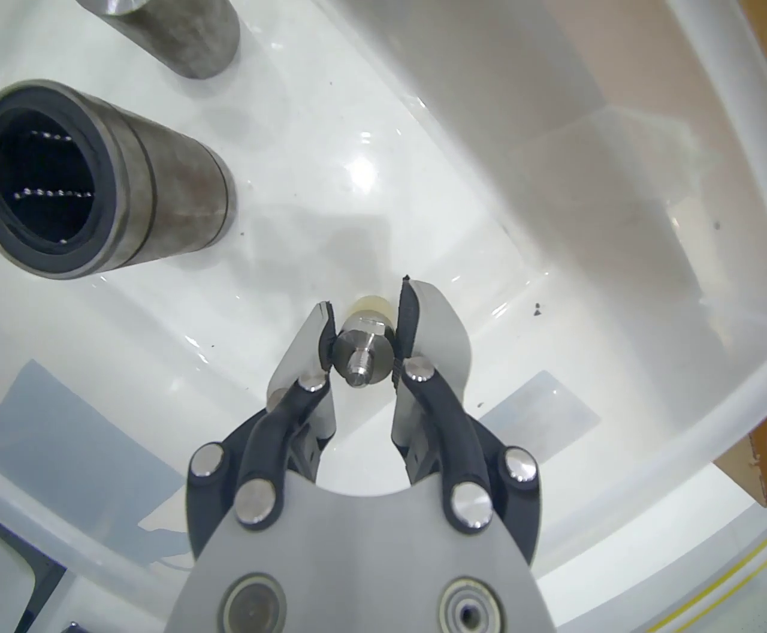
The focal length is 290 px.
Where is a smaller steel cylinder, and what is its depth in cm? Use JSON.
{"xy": [99, 187], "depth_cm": 6.9}
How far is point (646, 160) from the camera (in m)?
0.13
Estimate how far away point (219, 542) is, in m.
0.05
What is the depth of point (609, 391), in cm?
17.5
